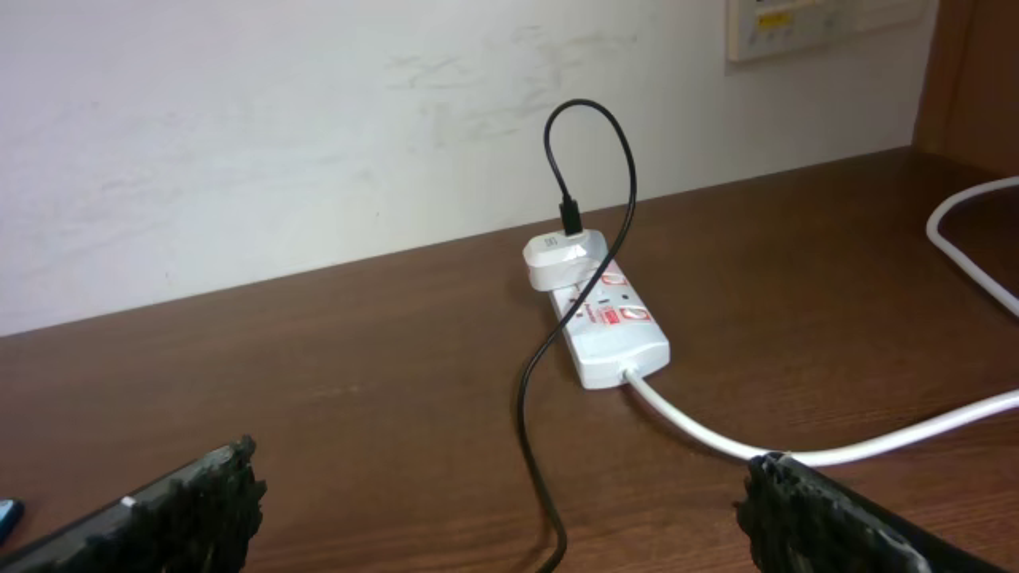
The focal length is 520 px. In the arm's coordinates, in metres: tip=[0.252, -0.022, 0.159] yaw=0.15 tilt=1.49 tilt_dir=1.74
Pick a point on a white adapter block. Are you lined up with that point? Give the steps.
White adapter block: pixel (616, 341)
Going straight down, the gripper lands: below the image
Gap right in the image: about 0.049 m
Gap up in the image: about 0.229 m
Image right, in the arm's axes = (cos(yaw), sin(yaw)) = (cos(0.15), sin(0.15)) = (0.989, 0.149)
Image up, in the arm's axes = (-sin(yaw), cos(yaw)) = (-0.149, 0.989)
Move = gap right * image right + gap up * image up = 0.049 * (0.989, 0.149) + 0.229 * (-0.149, 0.989) = (0.014, 0.234) m
Goal = tip + move = (0.252, -0.022) + (0.014, 0.234) = (0.266, 0.212) m
Distance to move = sqrt(0.014^2 + 0.234^2) = 0.234 m
Lined up (within 0.02 m)? 0.234 >= 0.02, so no
